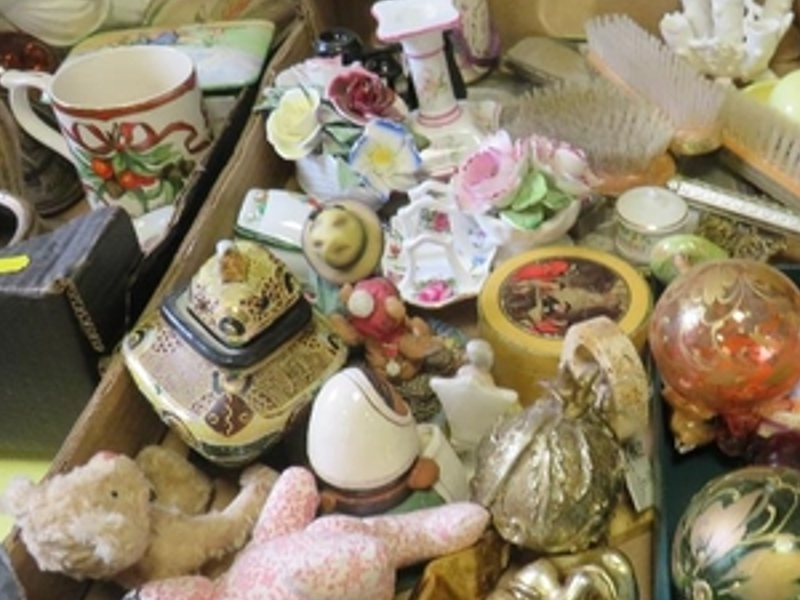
| direct distance the beige teddy bear at column 132, row 516–the pink teddy bear at column 284, row 593 | 2.9 inches |
| the ceramic mug at column 121, row 121–the decorative glass sphere at column 772, row 572 distance | 18.3 inches |
| the ceramic mug at column 121, row 121 depth from viewpoint | 30.7 inches |
| estimated depth of the beige teddy bear at column 132, row 516 | 23.1 inches |
| the surface at column 430, row 134 vs the ceramic trinket box at column 233, row 356 farther | The surface at column 430, row 134 |
